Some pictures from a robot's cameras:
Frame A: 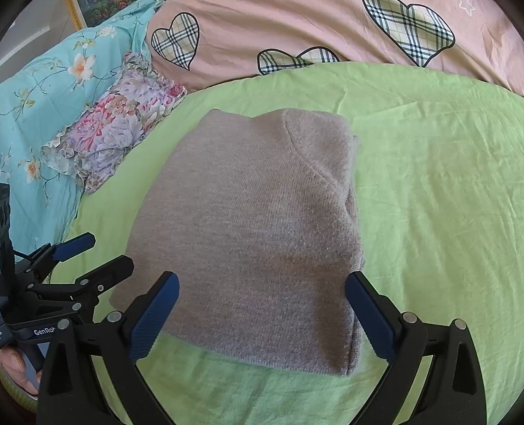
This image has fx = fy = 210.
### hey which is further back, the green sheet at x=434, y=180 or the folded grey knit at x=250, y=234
The green sheet

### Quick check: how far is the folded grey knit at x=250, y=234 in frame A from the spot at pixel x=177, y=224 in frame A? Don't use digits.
Seven centimetres

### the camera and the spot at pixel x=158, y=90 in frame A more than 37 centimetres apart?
Yes

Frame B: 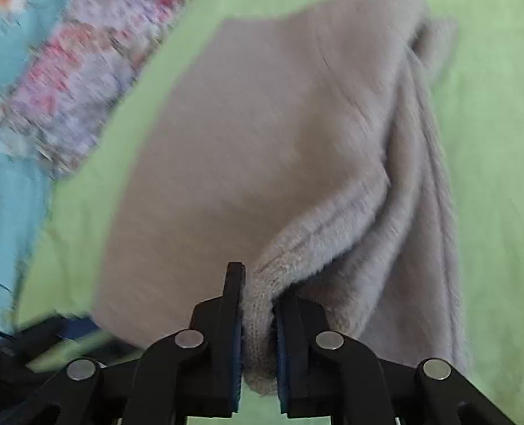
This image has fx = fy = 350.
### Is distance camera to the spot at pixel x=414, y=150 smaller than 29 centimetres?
Yes

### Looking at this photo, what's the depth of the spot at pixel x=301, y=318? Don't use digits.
Nine centimetres

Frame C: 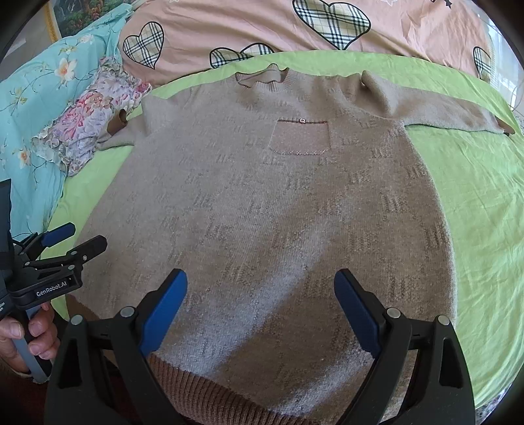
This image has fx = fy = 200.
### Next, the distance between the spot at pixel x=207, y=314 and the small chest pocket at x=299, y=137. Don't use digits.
Twenty-two centimetres

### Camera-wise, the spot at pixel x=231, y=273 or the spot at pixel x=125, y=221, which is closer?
The spot at pixel x=231, y=273

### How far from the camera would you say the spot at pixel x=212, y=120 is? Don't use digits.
Thirty-two centimetres

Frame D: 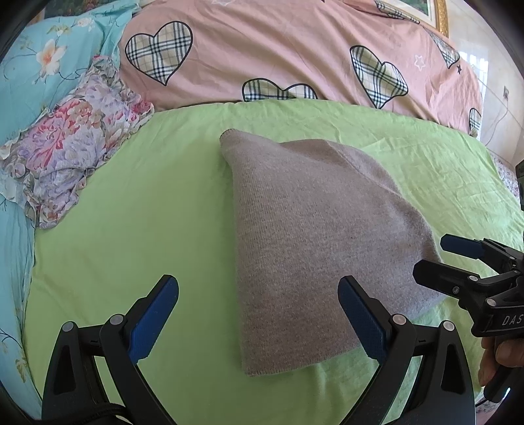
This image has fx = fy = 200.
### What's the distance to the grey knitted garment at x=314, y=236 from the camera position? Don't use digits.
Seventeen centimetres

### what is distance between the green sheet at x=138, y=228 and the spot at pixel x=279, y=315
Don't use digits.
Twenty-one centimetres

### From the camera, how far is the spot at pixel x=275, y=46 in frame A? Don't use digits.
Thirty-seven centimetres

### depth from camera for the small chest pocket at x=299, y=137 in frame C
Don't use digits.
Twenty-four centimetres

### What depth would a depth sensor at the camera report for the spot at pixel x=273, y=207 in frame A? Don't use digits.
Fifteen centimetres

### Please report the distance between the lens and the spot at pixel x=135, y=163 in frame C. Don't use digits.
Thirty centimetres

